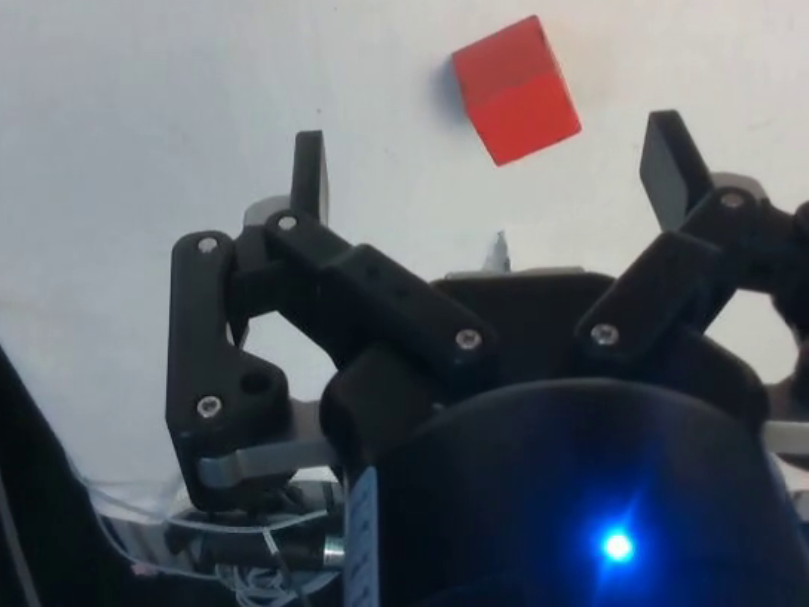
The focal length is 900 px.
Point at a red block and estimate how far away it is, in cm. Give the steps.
Pixel: (517, 91)
Opposite edges: (488, 36), (538, 150)
Size in pixels = √((538 - 488)² + (150 - 36)²) = 124 px
Actual size ≈ 6.8 cm
Depth = focal length × actual size / size in pixels = 900 × 6.8 / 124 = 49.4 cm
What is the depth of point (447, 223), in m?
0.604
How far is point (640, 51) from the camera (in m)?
0.508
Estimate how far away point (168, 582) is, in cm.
105.8
